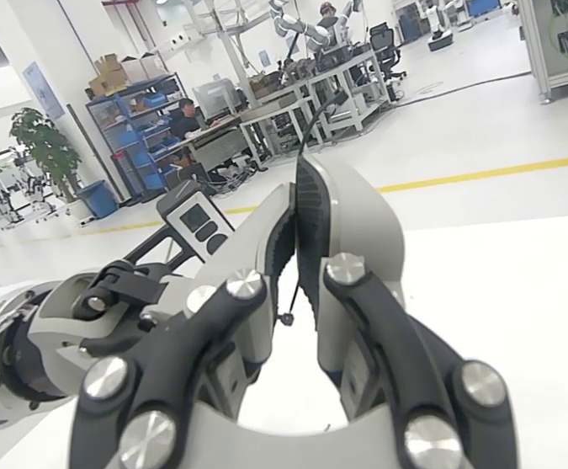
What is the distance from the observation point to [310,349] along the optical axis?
53.3 centimetres

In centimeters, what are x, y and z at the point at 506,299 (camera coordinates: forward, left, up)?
(46.1, -27.0, -7.4)

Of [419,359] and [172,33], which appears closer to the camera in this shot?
[419,359]

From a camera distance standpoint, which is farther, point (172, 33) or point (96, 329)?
point (172, 33)

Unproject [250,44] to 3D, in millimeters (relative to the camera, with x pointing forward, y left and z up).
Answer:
(5281, 504, 2886)

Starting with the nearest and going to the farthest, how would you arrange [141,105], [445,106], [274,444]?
[274,444], [445,106], [141,105]

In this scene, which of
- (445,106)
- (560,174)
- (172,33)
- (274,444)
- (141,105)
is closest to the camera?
(274,444)

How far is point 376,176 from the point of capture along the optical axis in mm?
2778

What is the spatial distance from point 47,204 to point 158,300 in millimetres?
6475

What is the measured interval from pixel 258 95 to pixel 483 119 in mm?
2336

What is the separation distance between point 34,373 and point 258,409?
1.034 feet

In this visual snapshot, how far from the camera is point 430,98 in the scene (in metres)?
4.087

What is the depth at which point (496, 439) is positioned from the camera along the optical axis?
0.067 meters

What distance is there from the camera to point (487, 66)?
4114 mm

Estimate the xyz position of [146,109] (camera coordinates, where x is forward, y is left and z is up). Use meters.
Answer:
(4.079, 1.538, 1.434)

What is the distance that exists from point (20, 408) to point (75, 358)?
0.236 feet

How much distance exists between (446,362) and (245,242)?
0.182 feet

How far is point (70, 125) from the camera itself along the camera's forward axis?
3.956 metres

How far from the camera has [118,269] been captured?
17.8 cm

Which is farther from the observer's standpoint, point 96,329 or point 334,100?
point 334,100

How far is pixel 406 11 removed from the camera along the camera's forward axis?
18.467 ft

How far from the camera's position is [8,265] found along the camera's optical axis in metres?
4.381

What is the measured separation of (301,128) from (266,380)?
12.544 ft
